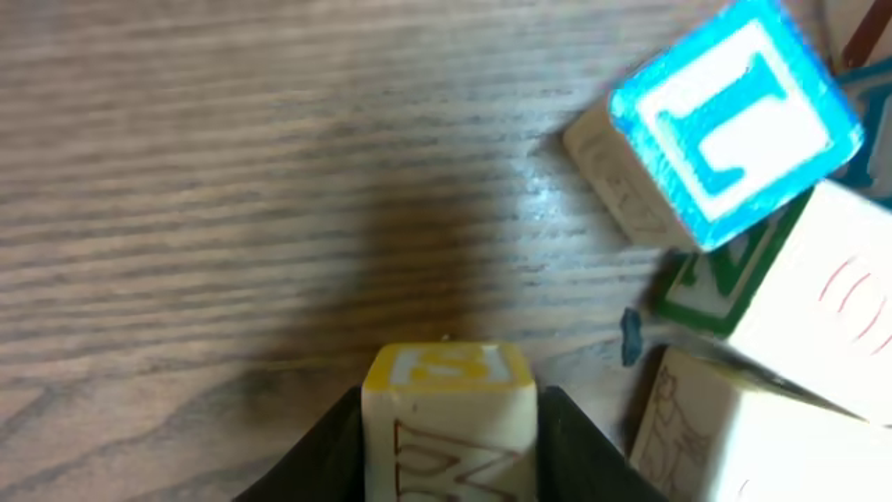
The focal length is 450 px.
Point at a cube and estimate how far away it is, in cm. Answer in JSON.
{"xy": [722, 130], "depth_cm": 6.9}
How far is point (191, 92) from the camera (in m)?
0.103
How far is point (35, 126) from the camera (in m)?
0.105
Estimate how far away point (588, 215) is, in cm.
10.1
